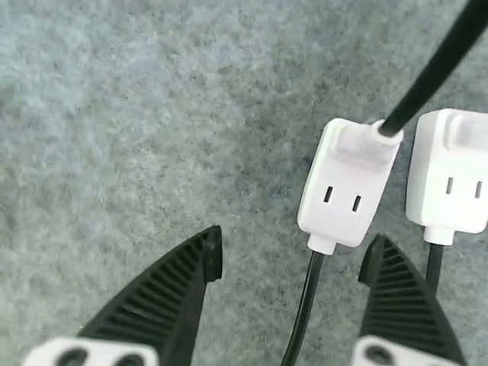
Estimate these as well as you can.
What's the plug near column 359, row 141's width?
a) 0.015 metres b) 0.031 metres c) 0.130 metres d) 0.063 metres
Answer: b) 0.031 metres
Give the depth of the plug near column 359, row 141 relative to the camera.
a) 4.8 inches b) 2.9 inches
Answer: a) 4.8 inches
